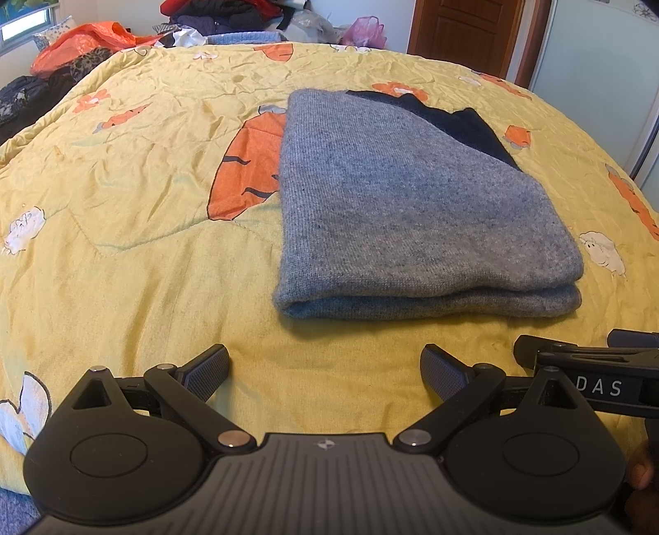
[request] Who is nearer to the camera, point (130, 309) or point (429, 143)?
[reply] Point (130, 309)
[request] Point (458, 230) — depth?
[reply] 18.1 centimetres
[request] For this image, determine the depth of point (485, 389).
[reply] 7.8 centimetres
